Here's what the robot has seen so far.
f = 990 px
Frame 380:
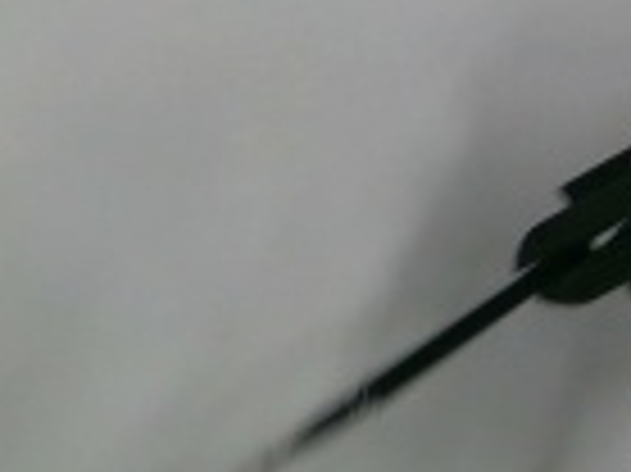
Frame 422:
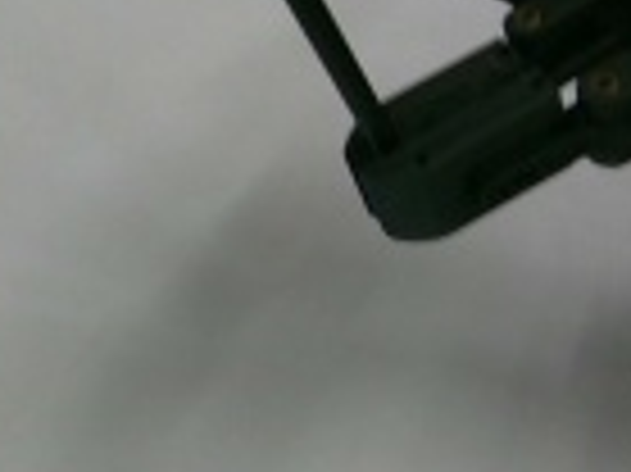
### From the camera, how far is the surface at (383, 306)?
Around 34 cm.

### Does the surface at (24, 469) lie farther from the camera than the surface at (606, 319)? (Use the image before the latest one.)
No.

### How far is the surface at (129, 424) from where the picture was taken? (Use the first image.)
I'd say 29 cm.

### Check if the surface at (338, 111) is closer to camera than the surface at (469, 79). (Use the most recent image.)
No.

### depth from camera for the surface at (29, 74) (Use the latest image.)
That's 35 cm.

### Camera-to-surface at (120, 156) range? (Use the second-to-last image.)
Around 35 cm.

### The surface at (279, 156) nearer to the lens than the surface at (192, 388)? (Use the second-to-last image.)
No.

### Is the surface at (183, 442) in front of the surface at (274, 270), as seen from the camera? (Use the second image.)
Yes.

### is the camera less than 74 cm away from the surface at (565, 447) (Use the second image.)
Yes.

